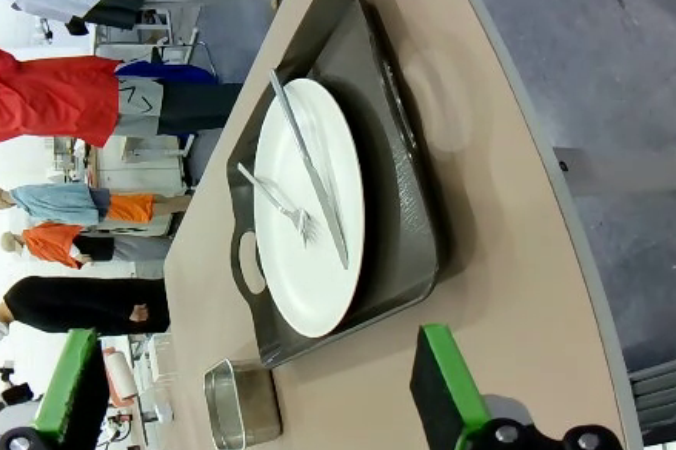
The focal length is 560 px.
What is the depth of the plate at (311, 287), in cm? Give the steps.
True size ≈ 25.2 cm
Opposite edges: (309, 80), (309, 336)
Size in pixels = 336 − 80 = 256 px
Distance = focal length × true size ÷ size in pixels = 560 × 25.2 ÷ 256 = 55.1 cm
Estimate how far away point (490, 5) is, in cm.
143.9
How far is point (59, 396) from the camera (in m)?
0.110
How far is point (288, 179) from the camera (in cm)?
60.3
